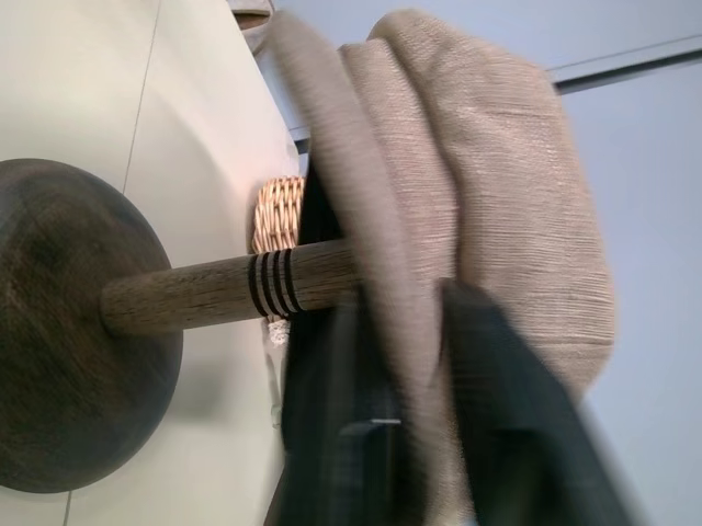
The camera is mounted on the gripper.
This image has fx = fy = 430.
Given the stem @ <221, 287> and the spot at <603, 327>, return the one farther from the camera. the stem @ <221, 287>
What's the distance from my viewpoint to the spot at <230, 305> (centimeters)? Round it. 14 centimeters
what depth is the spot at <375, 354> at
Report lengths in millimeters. 69 millimeters
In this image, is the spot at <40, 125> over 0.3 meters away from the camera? no
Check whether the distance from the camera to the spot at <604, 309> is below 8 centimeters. no
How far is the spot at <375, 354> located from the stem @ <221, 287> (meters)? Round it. 0.08 meters
